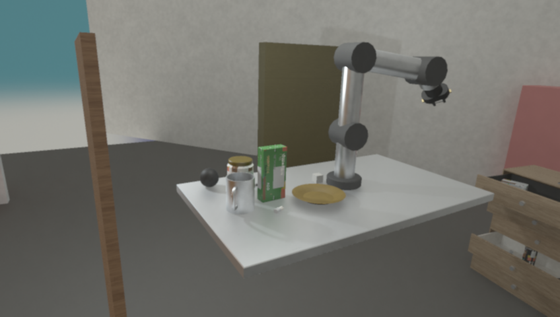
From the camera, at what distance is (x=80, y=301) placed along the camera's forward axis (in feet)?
6.125

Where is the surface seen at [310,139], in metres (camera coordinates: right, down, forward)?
(0.252, -0.160, 2.824)

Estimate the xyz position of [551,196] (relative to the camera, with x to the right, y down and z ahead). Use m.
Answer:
(1.548, 0.216, 1.960)

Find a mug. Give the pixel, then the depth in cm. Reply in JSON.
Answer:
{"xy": [240, 193], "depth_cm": 101.4}

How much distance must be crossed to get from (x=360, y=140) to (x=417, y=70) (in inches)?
11.96

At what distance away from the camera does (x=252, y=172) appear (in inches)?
45.79

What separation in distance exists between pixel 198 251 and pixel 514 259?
1.935 m

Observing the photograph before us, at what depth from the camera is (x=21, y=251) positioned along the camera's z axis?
2306 mm

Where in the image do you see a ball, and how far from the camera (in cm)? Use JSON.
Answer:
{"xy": [209, 177], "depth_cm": 120.2}

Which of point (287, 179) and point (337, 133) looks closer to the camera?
point (337, 133)

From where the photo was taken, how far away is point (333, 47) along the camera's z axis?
2.706 m

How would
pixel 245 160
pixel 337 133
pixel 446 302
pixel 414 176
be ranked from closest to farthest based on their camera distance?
pixel 245 160, pixel 337 133, pixel 414 176, pixel 446 302

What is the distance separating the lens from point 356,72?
3.783 feet

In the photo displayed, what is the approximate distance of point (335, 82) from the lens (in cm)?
280.6

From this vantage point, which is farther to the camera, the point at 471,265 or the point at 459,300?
the point at 471,265

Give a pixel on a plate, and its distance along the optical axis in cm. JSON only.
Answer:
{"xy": [318, 193], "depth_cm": 120.0}

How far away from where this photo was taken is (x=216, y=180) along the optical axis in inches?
48.09

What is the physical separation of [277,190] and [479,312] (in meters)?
1.521

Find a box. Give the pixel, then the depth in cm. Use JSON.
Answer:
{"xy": [271, 172], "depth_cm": 110.9}

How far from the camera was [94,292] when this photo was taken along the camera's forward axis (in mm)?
1937

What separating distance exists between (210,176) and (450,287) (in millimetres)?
1705
